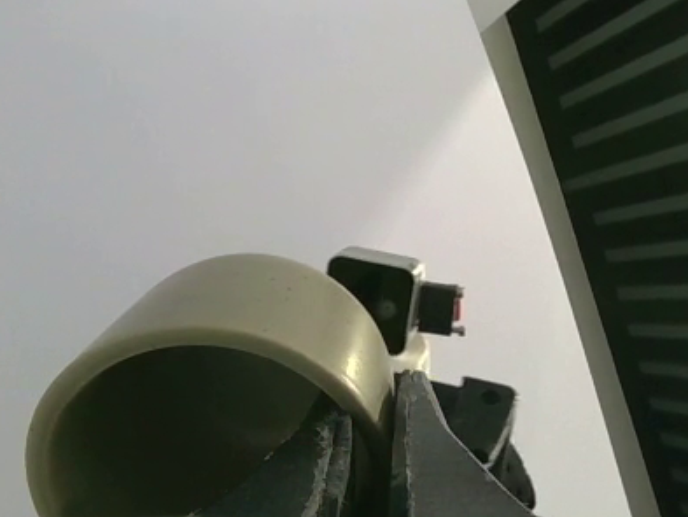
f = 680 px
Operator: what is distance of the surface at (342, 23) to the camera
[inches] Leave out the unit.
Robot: 35.8
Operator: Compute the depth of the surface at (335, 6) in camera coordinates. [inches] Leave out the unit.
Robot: 35.8
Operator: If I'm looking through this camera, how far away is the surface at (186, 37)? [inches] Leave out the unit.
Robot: 33.3
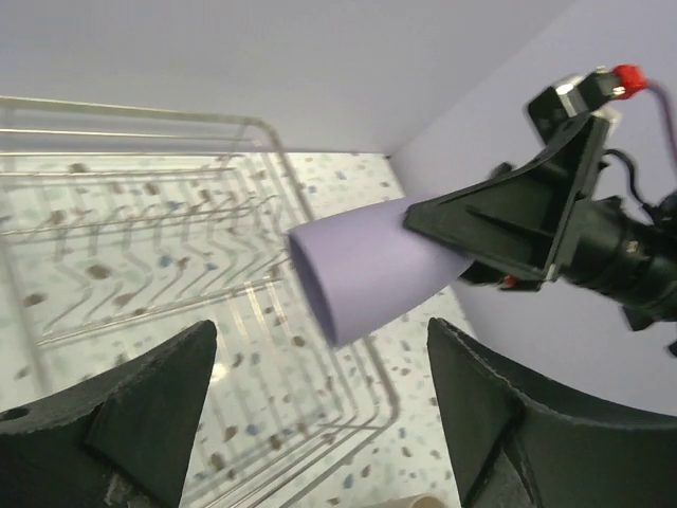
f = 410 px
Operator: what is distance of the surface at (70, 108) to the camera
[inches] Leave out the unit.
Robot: 14.7
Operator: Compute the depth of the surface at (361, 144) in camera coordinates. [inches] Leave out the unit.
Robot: 31.9
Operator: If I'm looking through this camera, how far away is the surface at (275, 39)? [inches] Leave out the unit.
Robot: 18.3
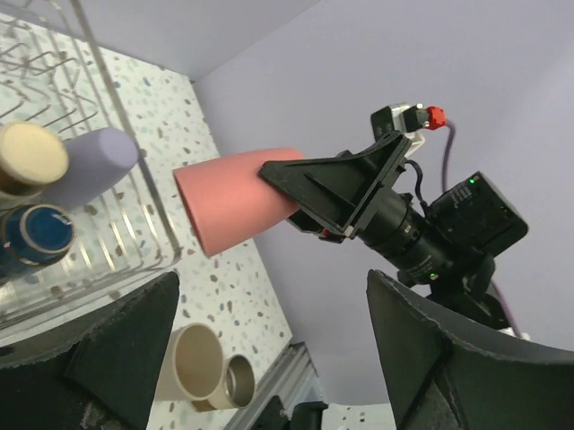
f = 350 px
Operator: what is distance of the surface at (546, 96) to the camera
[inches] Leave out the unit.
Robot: 25.2
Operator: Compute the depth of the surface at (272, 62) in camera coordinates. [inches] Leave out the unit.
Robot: 32.9
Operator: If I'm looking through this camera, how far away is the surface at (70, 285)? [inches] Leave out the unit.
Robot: 17.3
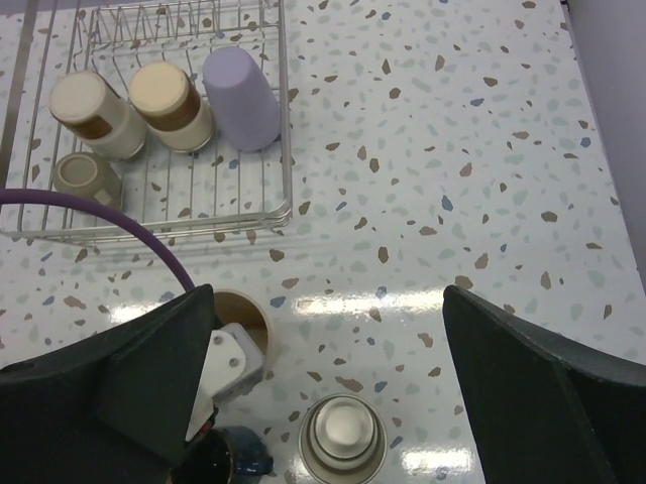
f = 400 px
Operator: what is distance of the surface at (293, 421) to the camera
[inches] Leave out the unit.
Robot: 16.8
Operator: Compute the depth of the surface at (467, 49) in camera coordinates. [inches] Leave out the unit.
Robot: 21.8
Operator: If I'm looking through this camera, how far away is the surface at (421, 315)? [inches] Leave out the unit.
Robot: 17.8
